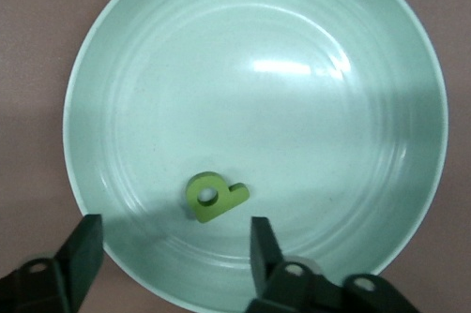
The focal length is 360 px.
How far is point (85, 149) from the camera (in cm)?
18.3
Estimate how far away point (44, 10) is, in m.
0.196
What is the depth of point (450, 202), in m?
0.219
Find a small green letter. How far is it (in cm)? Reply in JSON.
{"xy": [215, 197], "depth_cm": 20.0}
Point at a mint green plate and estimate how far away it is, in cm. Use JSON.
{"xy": [271, 45], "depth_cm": 20.1}
